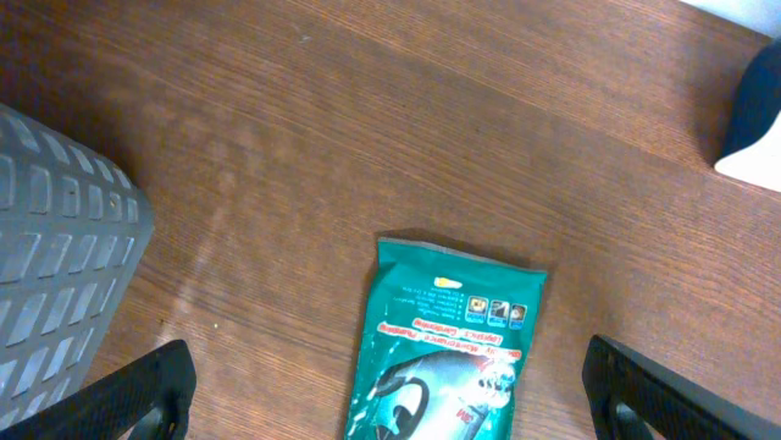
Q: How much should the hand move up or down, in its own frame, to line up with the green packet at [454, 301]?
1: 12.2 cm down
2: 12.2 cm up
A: 1
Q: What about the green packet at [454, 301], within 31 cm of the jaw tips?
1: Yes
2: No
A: 1
